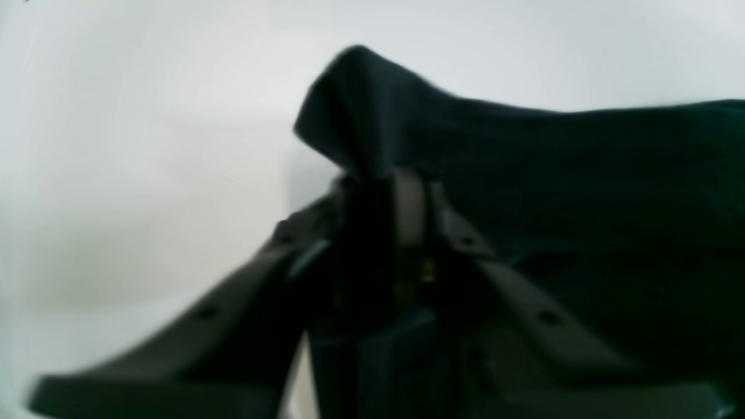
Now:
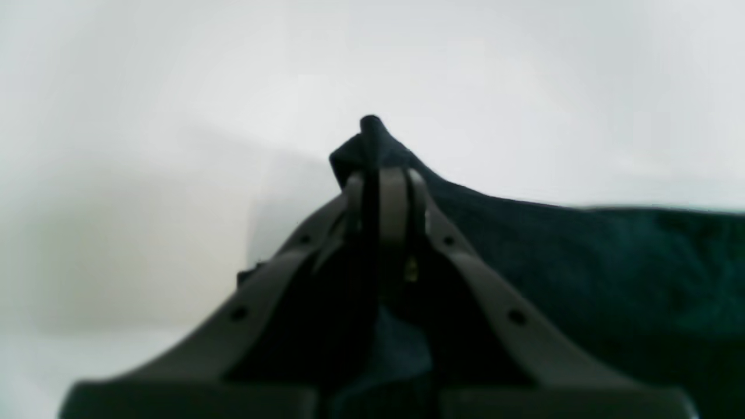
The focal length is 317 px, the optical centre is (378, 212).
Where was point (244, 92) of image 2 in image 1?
[281, 68]
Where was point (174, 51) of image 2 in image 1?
[217, 43]
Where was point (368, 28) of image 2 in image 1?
out of view
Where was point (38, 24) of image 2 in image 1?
[106, 44]
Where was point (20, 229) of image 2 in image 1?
[125, 218]
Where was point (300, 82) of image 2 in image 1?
[329, 48]
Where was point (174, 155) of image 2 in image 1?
[232, 137]
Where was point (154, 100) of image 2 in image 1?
[208, 91]
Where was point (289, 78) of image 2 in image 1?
[319, 46]
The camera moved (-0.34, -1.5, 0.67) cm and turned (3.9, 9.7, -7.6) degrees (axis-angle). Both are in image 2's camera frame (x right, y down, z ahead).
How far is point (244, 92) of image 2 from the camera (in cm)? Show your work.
Same point in image 1: (281, 68)
Lens distortion: small
Corrected for the turn = (281, 68) rotated by (-3.9, -9.7, 7.6) degrees = (243, 70)
Shift in y = 70 - 92 = -22 px
Pixels from centre = 70 - 212 = -142 px
Depth = (focal length * move down - pixels from centre * move ahead) / shift = (317 * (-1.5) - (-142) * 0.67) / (-22) = (-475.5 - (-95.14)) / (-22) = -380.36 / (-22) = 17.3 cm
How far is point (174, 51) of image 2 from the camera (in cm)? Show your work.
Same point in image 1: (217, 43)
Lens distortion: small
Corrected for the turn = (217, 43) rotated by (-3.9, -9.7, 7.6) degrees = (176, 30)
Shift in y = 30 - 51 = -21 px
Pixels from centre = 30 - 212 = -182 px
Depth = (focal length * move down - pixels from centre * move ahead) / shift = (317 * (-1.5) - (-182) * 0.67) / (-21) = (-475.5 - (-121.94)) / (-21) = -353.56 / (-21) = 16.8 cm
